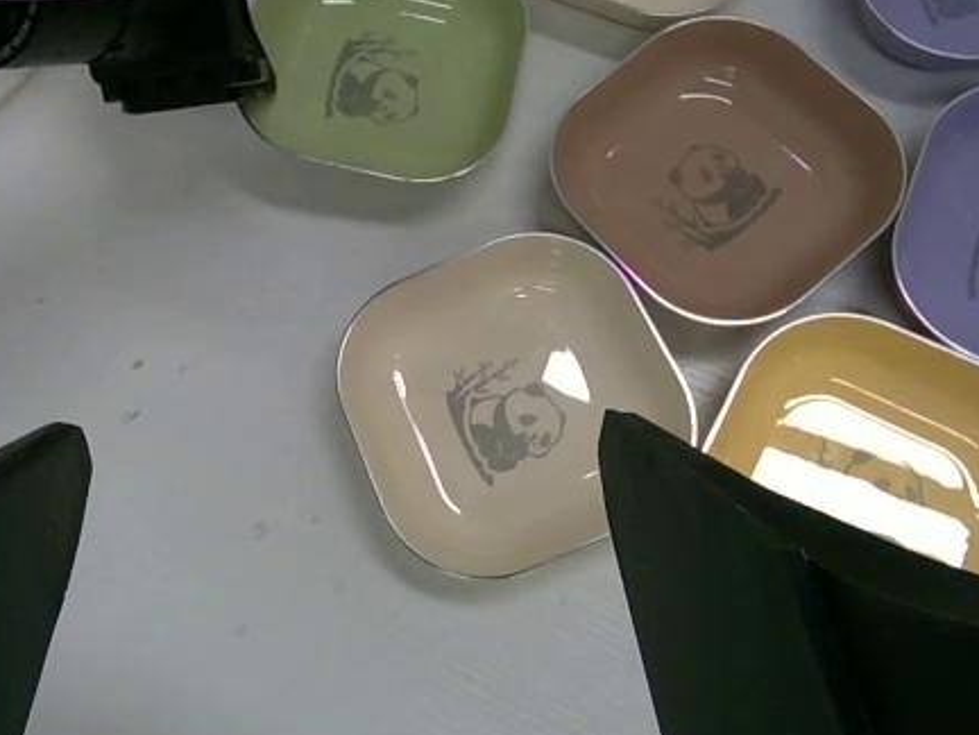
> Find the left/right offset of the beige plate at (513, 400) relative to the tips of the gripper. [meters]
Right 0.073 m
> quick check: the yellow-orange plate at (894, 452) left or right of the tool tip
Right
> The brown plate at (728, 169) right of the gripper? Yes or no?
Yes
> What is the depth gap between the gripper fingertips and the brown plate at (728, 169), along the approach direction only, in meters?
Approximately 0.267 m
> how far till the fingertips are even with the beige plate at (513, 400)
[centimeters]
Approximately 16.6 cm
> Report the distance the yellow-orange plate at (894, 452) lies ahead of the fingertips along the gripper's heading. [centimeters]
Approximately 12.7 cm
